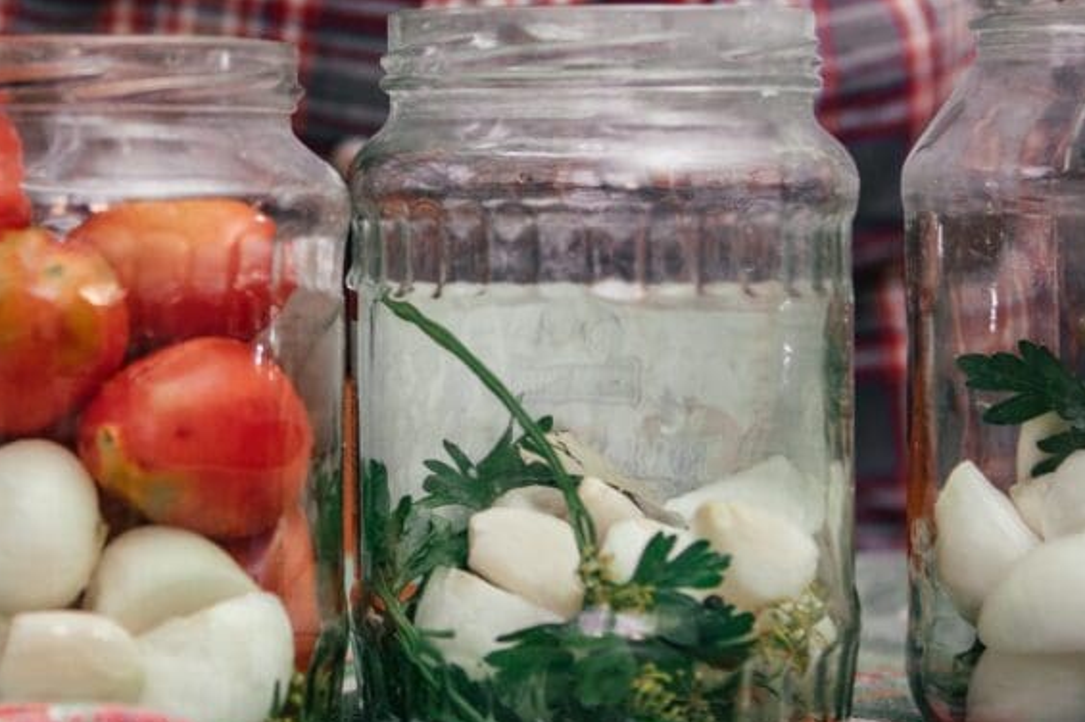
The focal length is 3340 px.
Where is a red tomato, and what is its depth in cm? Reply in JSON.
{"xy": [200, 438], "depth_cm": 60.5}
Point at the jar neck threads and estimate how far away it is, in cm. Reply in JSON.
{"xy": [602, 52], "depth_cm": 64.0}
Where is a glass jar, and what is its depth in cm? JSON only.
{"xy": [603, 390], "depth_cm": 63.0}
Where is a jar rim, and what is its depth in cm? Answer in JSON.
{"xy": [85, 70], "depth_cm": 63.5}
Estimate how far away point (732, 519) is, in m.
0.615
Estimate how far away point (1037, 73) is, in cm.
65.2
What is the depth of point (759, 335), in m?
0.638
